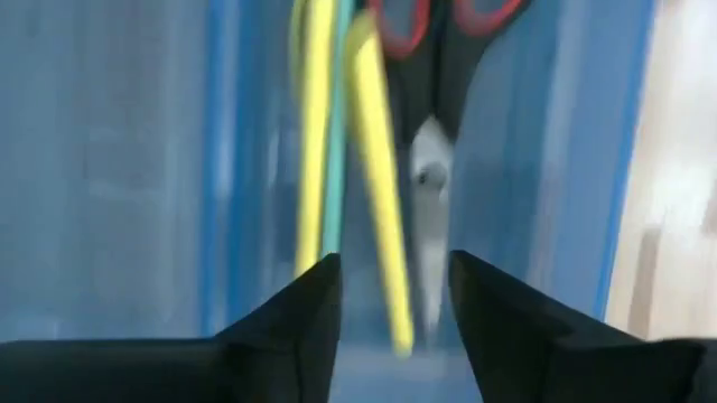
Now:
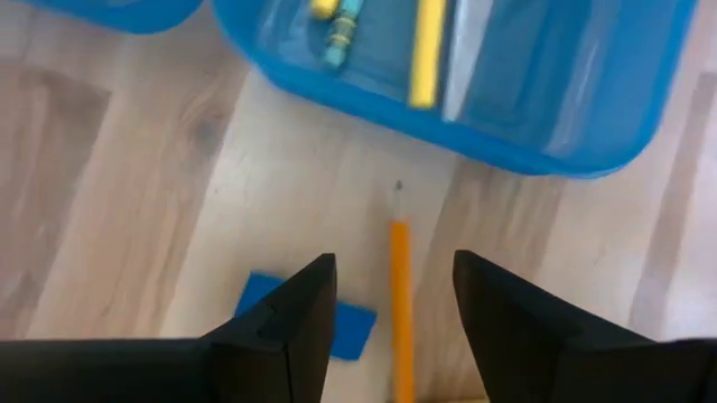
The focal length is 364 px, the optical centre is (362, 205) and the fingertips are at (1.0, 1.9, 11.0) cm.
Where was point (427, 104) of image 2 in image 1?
[408, 342]
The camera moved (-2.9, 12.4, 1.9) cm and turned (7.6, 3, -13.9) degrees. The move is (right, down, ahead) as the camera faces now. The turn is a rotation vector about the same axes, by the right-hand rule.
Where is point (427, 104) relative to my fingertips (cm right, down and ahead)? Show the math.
Match in image 1: (408, 342)
Lens distortion: small
Without the rotation = (408, 342) rotated by (-7.6, -3, 13.9) degrees = (349, 405)
Parallax in y = 405 − 104 = 301 px
Pixels from centre = 405 − 205 = 200 px
Depth = (focal length × move down − pixels from centre × move ahead) ÷ parallax = (364 × 12.4 − 200 × 1.9) ÷ 301 = (4513.6 − 380) ÷ 301 = 4133.6 ÷ 301 = 13.7 cm
Right of the camera = (x − centre x) × depth ÷ focal length = (427 − 362) × 13.7 ÷ 364 = 2.4 cm
Down from the camera = (y − centre y) × depth ÷ focal length = (104 − 205) × 13.7 ÷ 364 = -3.8 cm
Offset = (right, down, depth) − fingertips = (2.4, -3.8, 13.7) − (1.0, 1.9, 11.0) = (1.4, -5.7, 2.7) cm
Between the fingers? no
